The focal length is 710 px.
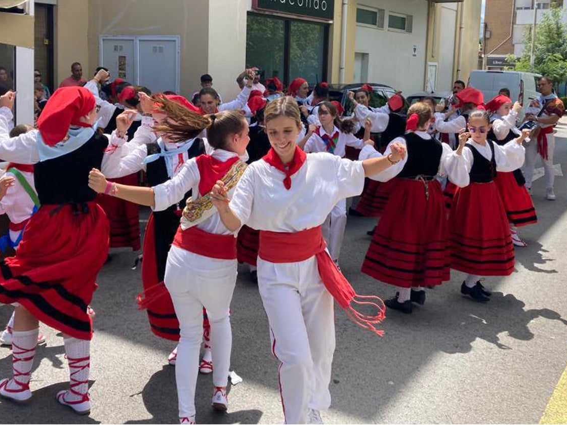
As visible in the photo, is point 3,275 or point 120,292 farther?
point 120,292

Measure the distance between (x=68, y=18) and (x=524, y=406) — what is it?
1238 centimetres

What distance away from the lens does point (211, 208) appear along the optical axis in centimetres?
372

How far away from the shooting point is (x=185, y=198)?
170 inches

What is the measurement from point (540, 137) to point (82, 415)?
9.67 metres

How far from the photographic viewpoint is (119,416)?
13.2 feet

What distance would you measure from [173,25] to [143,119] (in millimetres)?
9675

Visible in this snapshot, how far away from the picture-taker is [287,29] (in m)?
16.9

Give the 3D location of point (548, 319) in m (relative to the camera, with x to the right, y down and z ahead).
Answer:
(2.23, 0.90, 6.00)

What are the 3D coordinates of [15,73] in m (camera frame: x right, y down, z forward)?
(-2.86, -1.48, 7.59)

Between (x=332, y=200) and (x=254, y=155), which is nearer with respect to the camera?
(x=332, y=200)

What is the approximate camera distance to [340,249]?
7.76 m

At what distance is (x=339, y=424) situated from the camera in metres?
4.01

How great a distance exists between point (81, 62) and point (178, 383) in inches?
475

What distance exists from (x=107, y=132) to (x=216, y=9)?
615 cm

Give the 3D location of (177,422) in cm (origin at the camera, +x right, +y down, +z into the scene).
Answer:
(-59, 117, 399)

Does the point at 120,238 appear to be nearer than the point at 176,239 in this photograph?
No

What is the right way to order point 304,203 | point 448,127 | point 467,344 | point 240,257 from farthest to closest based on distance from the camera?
point 448,127
point 240,257
point 467,344
point 304,203

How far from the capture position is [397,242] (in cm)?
577

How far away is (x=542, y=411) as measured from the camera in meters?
4.26

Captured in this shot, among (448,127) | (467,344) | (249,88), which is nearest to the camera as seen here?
(467,344)

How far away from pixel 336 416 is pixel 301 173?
1489 mm

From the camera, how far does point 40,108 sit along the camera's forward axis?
9960 mm
